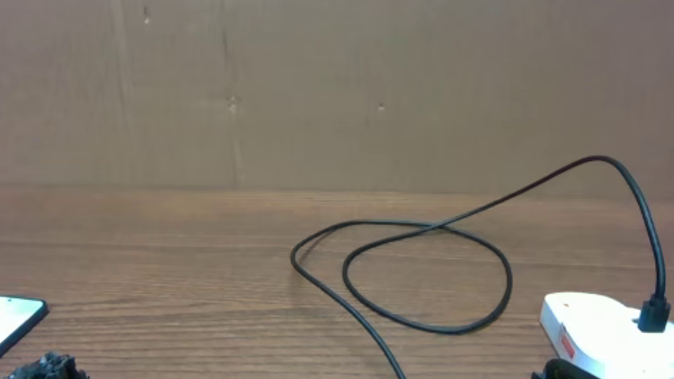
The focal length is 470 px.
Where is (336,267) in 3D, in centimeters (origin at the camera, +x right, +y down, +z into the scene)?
(-0.1, 7.8, 46.5)

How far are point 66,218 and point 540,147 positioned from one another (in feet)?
1.970

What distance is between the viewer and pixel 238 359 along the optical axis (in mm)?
346

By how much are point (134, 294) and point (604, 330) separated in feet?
1.240

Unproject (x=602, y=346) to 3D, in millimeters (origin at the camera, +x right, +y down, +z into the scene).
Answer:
(163, 97, 291)

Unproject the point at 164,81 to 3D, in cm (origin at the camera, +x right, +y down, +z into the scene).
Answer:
(-22.2, -13.9, 59.6)

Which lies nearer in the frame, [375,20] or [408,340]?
[408,340]

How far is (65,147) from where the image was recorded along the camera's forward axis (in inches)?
25.01

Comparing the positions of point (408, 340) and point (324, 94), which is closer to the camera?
point (408, 340)

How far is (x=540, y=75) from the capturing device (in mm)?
573

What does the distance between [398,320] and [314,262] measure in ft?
0.384

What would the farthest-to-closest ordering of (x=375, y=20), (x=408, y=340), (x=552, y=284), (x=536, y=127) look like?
(x=536, y=127) → (x=375, y=20) → (x=552, y=284) → (x=408, y=340)

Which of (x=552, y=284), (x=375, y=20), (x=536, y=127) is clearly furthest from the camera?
(x=536, y=127)

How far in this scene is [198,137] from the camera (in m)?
0.621

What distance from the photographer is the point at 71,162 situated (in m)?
0.643

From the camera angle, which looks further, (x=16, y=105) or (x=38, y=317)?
(x=16, y=105)

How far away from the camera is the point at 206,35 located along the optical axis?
573 mm

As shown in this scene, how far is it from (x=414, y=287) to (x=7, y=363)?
34.0 cm

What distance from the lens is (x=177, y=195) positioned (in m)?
0.626

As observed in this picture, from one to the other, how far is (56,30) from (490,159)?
0.576m

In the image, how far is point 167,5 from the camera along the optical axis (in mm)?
561

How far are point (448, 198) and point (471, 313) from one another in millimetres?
239

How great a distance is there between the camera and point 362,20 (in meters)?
0.559
